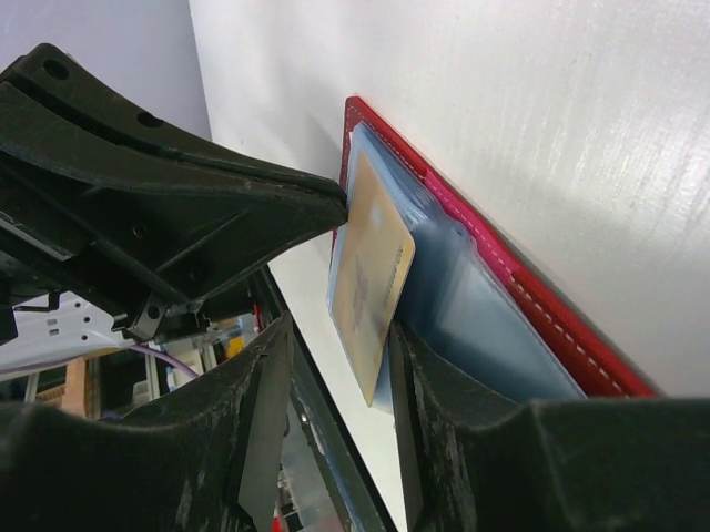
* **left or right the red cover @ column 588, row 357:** right
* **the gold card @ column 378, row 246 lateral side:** right
